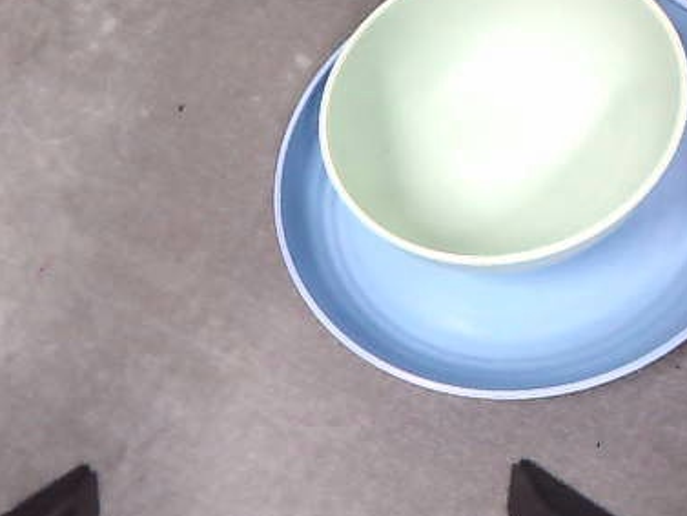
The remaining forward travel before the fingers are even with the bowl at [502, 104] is 28.1 cm.
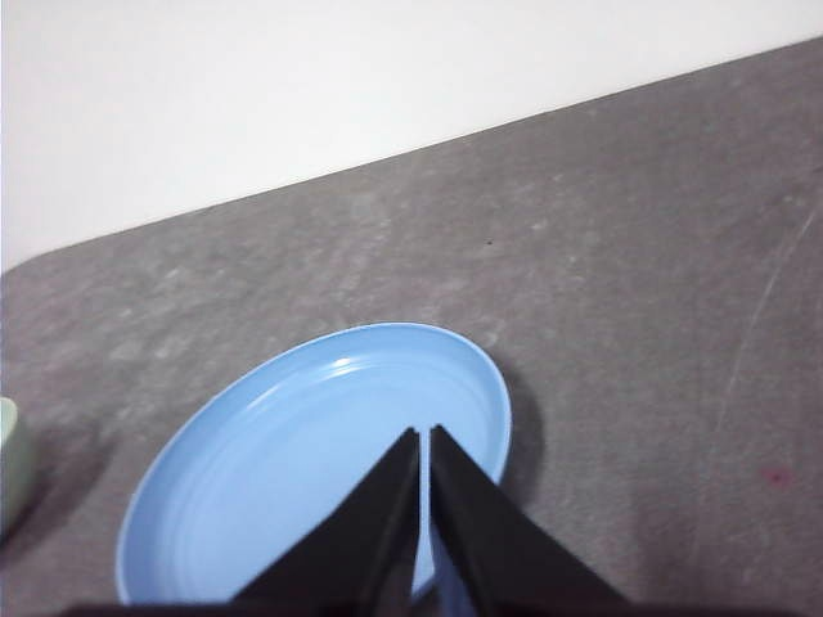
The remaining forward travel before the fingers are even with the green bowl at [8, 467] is 17.8 cm.
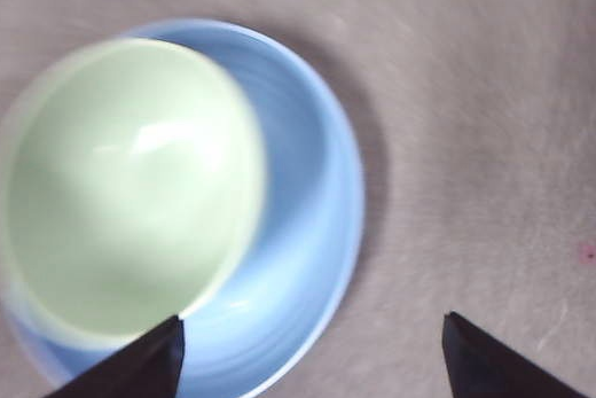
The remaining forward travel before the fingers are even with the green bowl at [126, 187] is 17.7 cm.
